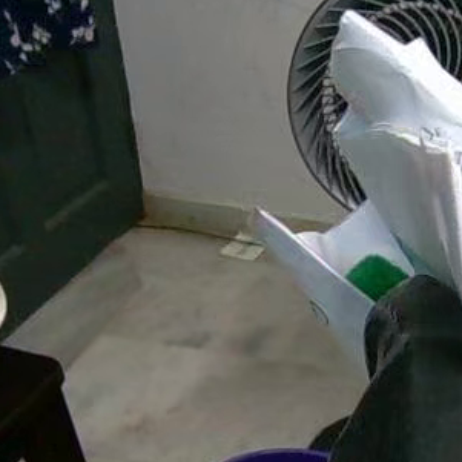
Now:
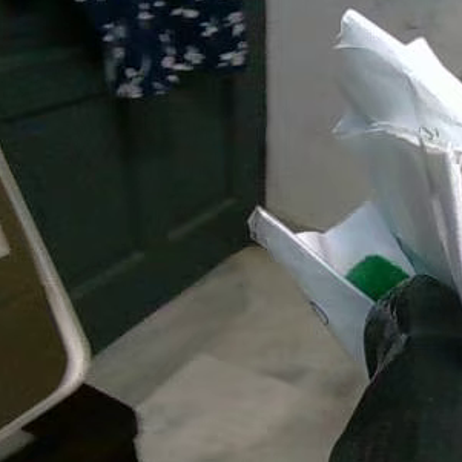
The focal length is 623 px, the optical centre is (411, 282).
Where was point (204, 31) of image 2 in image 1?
[49, 7]
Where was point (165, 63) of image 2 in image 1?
[13, 41]
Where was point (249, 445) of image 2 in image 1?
[168, 409]
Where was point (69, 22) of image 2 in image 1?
out of view
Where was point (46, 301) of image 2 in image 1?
out of view
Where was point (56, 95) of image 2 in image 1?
out of view
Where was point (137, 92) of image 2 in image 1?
out of view
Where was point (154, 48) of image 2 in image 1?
out of view
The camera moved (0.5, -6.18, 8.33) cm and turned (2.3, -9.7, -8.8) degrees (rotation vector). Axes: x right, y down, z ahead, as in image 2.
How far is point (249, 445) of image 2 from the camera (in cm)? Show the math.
Match in image 1: (168, 409)
Lens distortion: small
Without the rotation = (168, 409) rotated by (-2.3, 9.7, 8.8) degrees = (264, 399)
Disparity in y = 399 - 445 = -46 px
Pixels from centre = 399 - 282 = 117 px
Depth = (focal length * move down - pixels from centre * move ahead) / disparity = (623 * (-6.18) - 117 * 8.33) / (-46) = (-3850.14 - 974.61) / (-46) = -4824.75 / (-46) = 104.9 cm
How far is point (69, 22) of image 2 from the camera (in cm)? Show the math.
Match in image 1: out of view, so can't triangulate
Depth by eye: about 93.1 cm
